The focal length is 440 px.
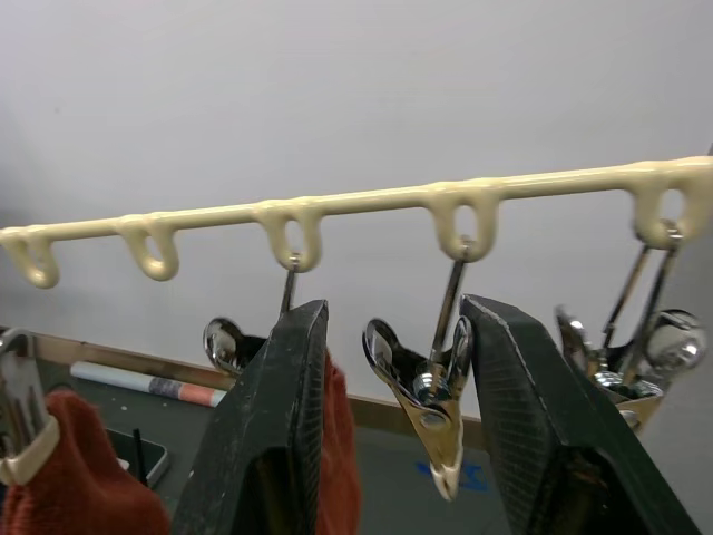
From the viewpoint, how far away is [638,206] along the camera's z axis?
10.9 cm

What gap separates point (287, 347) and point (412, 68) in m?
0.738

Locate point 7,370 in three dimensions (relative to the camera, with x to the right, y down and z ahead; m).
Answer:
(-0.107, 0.033, 0.131)

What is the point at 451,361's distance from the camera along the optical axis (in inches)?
4.25

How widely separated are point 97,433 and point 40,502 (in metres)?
0.030

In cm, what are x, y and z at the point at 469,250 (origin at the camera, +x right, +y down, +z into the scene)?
(3.1, -0.4, 11.8)

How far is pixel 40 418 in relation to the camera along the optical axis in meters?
0.141

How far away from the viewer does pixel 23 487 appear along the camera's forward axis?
0.137 m

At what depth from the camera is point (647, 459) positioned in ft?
0.197

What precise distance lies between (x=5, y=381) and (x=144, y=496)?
0.252 feet

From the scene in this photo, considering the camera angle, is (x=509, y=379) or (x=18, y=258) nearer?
(x=509, y=379)

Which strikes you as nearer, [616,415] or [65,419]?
[616,415]

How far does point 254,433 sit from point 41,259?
125mm

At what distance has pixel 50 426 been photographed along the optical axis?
14.3cm

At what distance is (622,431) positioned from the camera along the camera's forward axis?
0.202ft

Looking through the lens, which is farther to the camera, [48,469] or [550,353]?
[48,469]

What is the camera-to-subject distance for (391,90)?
2.447ft
